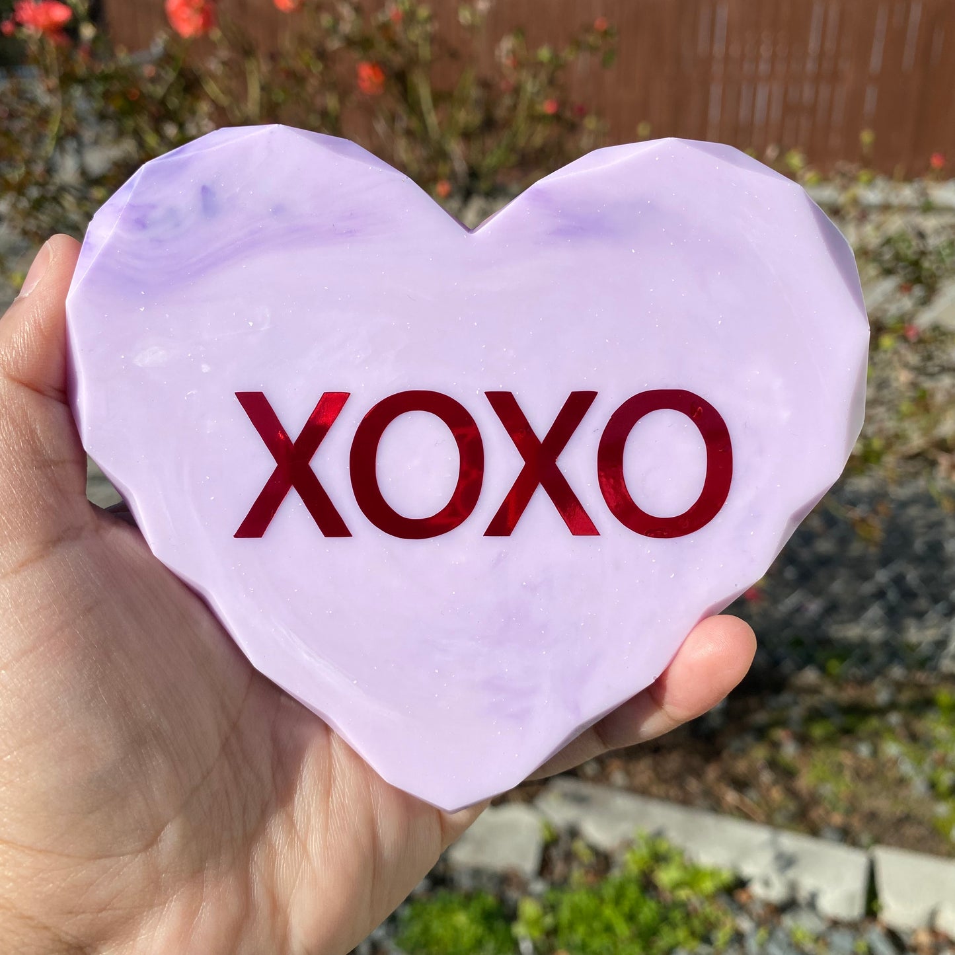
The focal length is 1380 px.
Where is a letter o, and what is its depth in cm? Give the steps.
Position in the image: (369, 464)
Edge pixels: (408, 538), (425, 392)
Size in the image = sqrt((425 - 408)^2 + (538 - 392)^2) = 147 px
Physical size ≈ 2.4 cm
Depth = focal length * physical size / size in the image = 1380 * 2.4 / 147 = 22.5 cm
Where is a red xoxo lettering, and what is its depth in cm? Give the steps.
Position in the image: (472, 462)
Edge pixels: (277, 466), (731, 462)
Size in the image = sqrt((731 - 277)^2 + (466 - 462)^2) = 454 px
Physical size ≈ 7.3 cm
Depth = focal length * physical size / size in the image = 1380 * 7.3 / 454 = 22.2 cm
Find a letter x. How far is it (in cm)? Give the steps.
Position in the image: (292, 464)
Edge pixels: (260, 392), (264, 533)
Size in the image = sqrt((264 - 260)^2 + (533 - 392)^2) = 141 px
Physical size ≈ 2.3 cm
Depth = focal length * physical size / size in the image = 1380 * 2.3 / 141 = 22.5 cm
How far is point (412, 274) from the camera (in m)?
0.219
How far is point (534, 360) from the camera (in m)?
0.220
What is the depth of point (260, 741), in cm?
22.9
